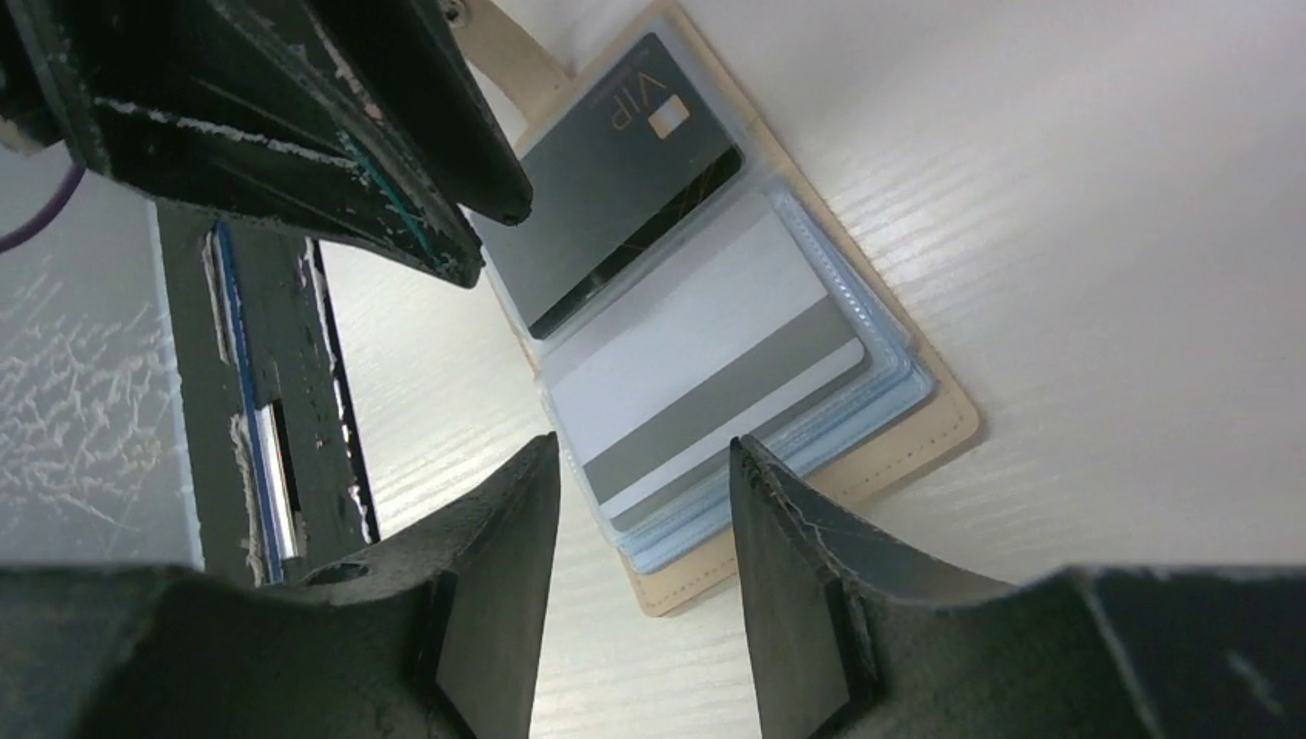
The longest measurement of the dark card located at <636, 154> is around 9 centimeters.
